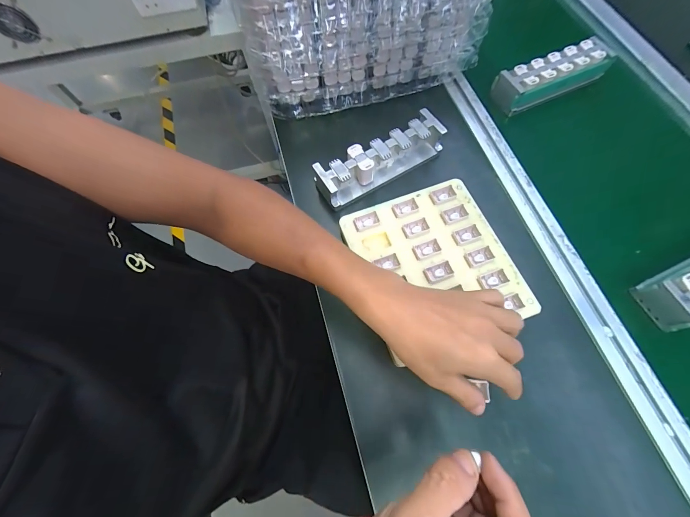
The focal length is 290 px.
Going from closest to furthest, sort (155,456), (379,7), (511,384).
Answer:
(155,456), (511,384), (379,7)

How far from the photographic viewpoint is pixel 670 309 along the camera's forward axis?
338 mm

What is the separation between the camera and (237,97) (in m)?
1.50

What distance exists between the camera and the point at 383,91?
50.3 cm

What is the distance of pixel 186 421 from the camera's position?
25.5 cm

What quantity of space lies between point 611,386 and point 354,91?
20.65 inches

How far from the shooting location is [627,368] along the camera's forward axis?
336 millimetres

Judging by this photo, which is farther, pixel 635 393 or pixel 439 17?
pixel 439 17

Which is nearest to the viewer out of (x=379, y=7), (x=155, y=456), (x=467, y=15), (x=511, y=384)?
(x=155, y=456)

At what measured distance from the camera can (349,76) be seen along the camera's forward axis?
0.46 meters

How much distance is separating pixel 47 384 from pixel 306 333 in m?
0.30

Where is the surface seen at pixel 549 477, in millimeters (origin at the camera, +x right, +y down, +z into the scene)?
(206, 221, 297)

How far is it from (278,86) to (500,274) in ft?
1.36

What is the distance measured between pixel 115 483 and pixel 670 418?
0.51 m

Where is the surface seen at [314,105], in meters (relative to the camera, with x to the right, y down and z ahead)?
(-0.053, -0.262, 0.503)

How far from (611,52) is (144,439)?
0.79m

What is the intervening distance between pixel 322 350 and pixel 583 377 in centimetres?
31.6

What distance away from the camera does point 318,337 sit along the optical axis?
436mm

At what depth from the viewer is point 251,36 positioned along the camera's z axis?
0.38m

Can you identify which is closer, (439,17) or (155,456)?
(155,456)

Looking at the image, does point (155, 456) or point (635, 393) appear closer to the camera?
point (155, 456)

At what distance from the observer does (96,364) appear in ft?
0.58

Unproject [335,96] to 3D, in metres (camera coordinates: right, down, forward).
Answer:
(-0.015, -0.265, 0.482)
